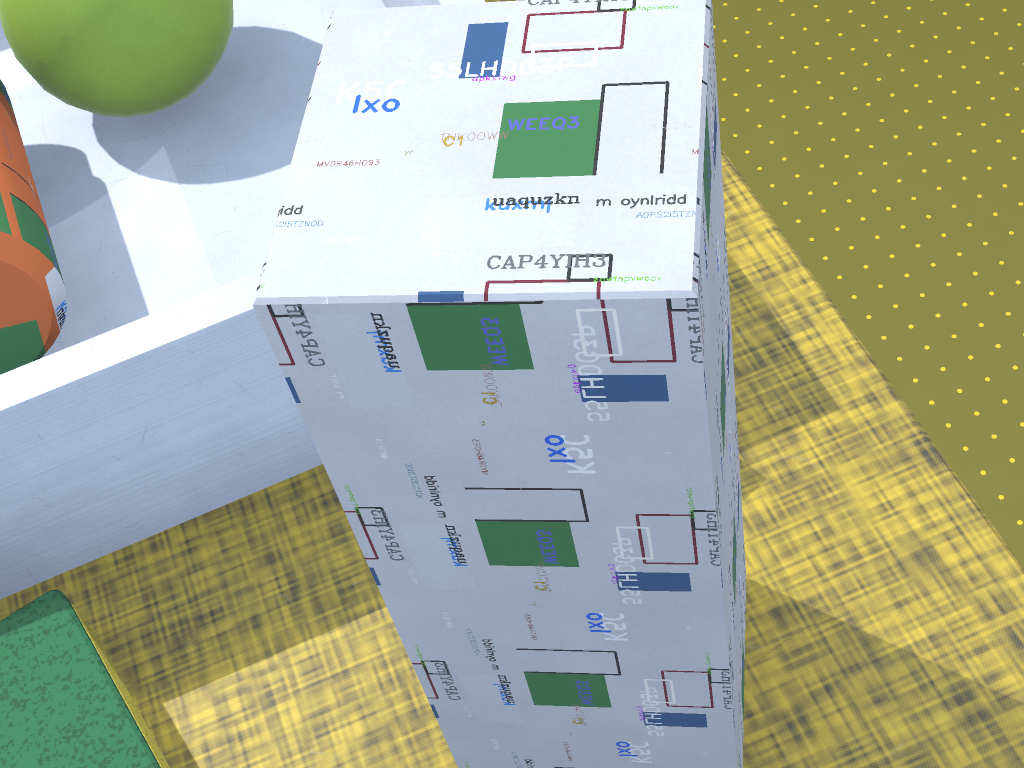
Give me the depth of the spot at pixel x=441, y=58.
~26.2 cm.
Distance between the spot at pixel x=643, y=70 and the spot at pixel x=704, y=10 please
~1.7 cm.
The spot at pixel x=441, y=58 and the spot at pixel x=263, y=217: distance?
~28.2 cm.
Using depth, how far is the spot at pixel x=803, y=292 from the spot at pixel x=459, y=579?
~22.0 cm.
